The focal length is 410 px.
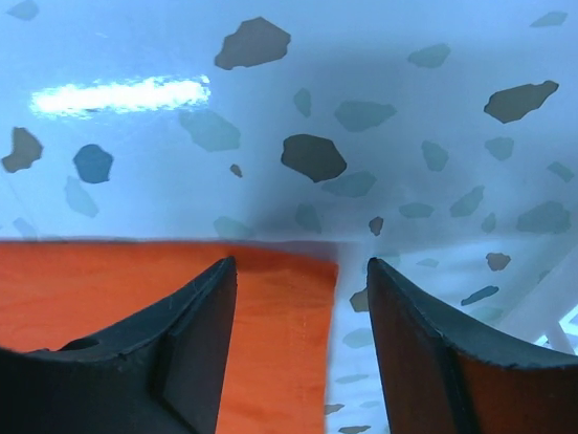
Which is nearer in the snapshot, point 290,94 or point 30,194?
point 290,94

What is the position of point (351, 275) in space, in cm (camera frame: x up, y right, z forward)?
(-2.3, 2.5, 16.2)

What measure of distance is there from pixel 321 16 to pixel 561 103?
0.07m

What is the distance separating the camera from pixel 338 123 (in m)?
0.12

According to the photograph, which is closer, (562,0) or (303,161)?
(562,0)

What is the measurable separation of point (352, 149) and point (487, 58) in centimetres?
4.5

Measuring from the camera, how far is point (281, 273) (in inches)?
6.34

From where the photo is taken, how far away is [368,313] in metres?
0.18

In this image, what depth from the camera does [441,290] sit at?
16.6 centimetres

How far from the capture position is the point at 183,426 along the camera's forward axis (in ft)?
0.28

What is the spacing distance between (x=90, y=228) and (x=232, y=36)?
0.291ft

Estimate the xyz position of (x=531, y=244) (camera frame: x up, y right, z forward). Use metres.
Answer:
(-0.010, 0.091, 0.149)

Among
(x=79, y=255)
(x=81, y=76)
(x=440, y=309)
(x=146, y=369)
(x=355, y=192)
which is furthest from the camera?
(x=79, y=255)

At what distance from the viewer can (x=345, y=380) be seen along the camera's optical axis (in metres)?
0.21

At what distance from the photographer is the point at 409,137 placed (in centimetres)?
12.5

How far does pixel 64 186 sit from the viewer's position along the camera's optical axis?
0.462 feet

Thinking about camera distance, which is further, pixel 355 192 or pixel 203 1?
pixel 355 192

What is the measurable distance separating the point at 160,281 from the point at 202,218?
0.04m

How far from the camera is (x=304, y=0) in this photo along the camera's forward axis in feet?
0.34

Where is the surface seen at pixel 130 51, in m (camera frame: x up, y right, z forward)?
(0.045, -0.043, 0.112)

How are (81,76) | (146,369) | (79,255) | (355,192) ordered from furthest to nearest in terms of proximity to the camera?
(79,255), (355,192), (81,76), (146,369)

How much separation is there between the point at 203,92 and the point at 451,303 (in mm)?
129

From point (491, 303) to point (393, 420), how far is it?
88mm
